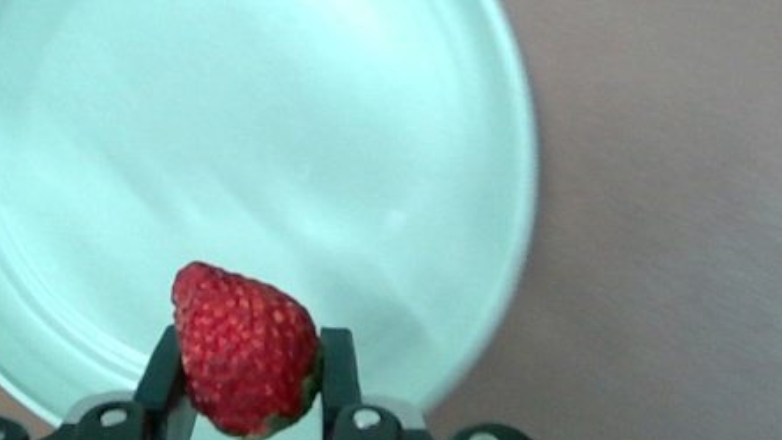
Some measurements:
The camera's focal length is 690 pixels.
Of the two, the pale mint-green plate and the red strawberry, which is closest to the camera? The red strawberry.
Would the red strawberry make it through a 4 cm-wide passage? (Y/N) Y.
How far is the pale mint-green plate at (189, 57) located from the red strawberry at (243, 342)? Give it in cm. 9.9 cm.
